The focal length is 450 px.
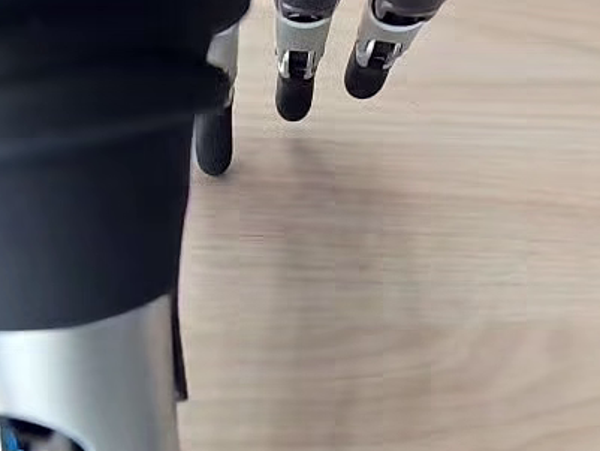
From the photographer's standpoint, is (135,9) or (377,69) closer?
(135,9)

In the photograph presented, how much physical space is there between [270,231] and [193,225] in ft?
0.112

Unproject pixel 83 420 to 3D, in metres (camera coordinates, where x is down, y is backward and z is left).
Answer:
(0.024, -0.051, 0.026)

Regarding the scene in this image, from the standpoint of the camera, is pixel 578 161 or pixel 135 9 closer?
pixel 135 9

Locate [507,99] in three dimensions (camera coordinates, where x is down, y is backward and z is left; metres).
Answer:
(-0.065, -0.252, -0.105)

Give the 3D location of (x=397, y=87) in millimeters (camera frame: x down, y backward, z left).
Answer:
(-69, -238, -48)

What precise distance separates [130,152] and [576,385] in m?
0.238

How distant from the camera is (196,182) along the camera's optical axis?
19.7 centimetres

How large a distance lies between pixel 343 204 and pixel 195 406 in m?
0.109

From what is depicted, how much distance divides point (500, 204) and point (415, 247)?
0.050 m

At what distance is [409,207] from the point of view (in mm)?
222

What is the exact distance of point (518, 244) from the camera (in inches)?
9.10

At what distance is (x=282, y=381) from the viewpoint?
0.615ft

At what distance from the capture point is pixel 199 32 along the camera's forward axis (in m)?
0.051

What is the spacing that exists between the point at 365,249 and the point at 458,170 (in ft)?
0.210

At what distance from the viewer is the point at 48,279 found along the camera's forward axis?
45 mm

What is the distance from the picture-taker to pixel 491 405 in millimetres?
209

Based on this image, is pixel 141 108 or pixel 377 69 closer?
pixel 141 108

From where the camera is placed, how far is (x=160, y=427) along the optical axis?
0.194 feet

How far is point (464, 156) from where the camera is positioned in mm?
237

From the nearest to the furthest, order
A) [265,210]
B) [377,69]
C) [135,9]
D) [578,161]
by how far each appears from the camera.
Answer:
[135,9]
[377,69]
[265,210]
[578,161]

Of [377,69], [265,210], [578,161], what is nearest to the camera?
[377,69]

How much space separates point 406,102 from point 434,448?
15.9 centimetres
